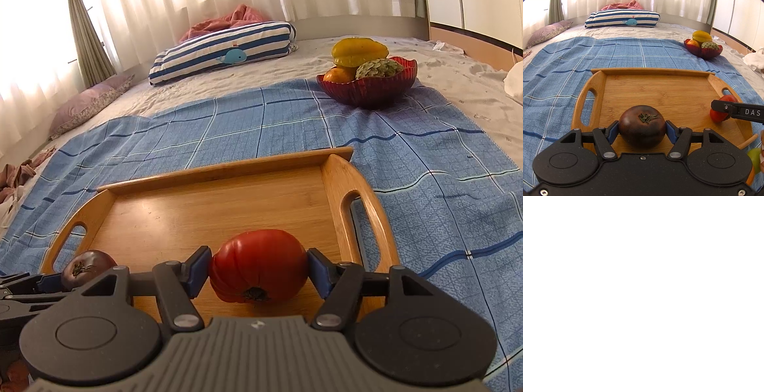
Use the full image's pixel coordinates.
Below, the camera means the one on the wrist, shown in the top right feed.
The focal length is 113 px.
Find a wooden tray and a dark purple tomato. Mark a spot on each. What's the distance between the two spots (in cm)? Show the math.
Wooden tray: pixel (650, 71), depth ≈ 28.3 cm
Dark purple tomato: pixel (642, 130), depth ≈ 11.9 cm
Offset across the image ≈ 10.1 cm
Depth offset = 28.3 - 11.9 = 16.4 cm
Straight-line distance = √(offset across the image² + depth offset²) = √(10.1² + 16.4²) = 19.3 cm
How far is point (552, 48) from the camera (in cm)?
39.7
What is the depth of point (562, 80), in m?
0.241
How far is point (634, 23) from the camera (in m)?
0.849
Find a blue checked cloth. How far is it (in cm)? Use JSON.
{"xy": [568, 68], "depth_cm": 28.6}
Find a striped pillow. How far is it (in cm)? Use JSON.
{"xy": [622, 18], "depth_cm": 81.9}
